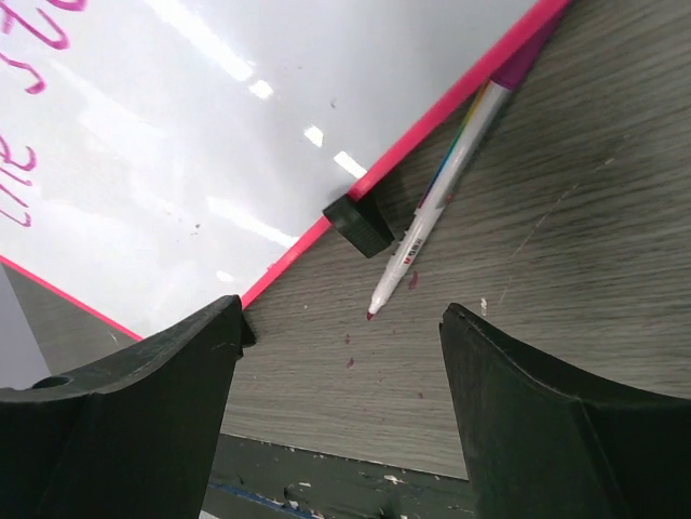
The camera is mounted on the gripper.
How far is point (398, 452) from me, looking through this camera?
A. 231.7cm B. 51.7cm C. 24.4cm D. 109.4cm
C. 24.4cm
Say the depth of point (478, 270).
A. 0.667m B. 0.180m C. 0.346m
B. 0.180m
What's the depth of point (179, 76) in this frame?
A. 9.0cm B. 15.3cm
B. 15.3cm
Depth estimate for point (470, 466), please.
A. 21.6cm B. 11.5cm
B. 11.5cm
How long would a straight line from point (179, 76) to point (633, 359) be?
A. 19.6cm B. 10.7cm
A. 19.6cm
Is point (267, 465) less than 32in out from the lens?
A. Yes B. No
A. Yes
